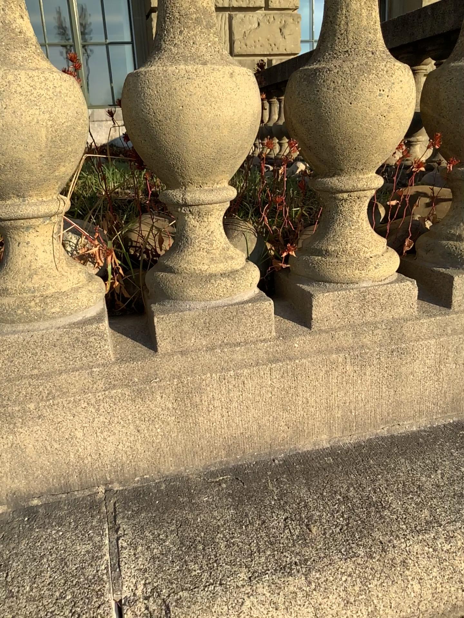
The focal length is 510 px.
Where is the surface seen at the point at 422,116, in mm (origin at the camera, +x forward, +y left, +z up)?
(899, -335, 326)

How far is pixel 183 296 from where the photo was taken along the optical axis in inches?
30.9

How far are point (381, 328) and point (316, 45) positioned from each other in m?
0.47

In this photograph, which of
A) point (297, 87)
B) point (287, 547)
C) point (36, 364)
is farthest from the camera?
point (297, 87)

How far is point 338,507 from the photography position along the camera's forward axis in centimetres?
74

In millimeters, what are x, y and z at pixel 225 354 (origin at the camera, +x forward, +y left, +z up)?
(793, 10, -81)

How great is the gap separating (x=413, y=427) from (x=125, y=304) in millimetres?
555

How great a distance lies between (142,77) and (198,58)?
0.26 feet

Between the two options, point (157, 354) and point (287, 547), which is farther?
point (157, 354)

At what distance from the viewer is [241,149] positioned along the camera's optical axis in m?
0.76

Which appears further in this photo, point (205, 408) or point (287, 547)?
point (205, 408)

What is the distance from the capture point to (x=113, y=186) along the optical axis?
968 mm

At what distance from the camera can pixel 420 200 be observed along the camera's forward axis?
1.02 meters

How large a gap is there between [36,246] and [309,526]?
55 centimetres

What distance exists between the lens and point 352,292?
2.77 ft

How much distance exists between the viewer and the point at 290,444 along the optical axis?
851mm

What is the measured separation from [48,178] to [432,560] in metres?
0.72

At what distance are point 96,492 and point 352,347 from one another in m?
0.46

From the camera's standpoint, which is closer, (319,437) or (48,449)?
(48,449)

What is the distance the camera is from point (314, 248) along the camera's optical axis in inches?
34.8

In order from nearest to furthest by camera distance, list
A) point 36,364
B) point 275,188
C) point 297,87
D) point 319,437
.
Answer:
point 36,364 < point 297,87 < point 319,437 < point 275,188

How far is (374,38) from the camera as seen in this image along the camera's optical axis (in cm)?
77

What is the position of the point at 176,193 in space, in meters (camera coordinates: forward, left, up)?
(0.81, 0.09, 0.17)
